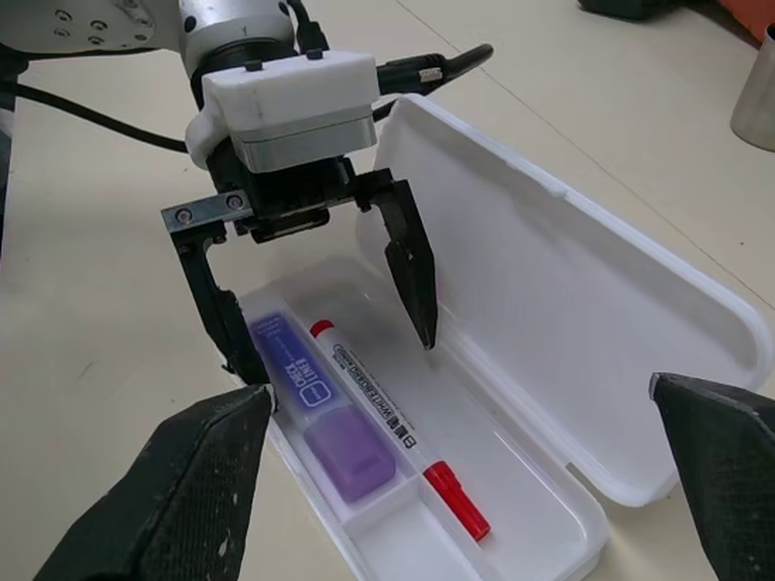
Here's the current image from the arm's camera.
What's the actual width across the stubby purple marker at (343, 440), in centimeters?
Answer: Somewhere near 2.4 cm.
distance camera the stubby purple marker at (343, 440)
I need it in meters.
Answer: About 0.222 m.
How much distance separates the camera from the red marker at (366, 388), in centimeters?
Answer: It's 24.9 cm away.
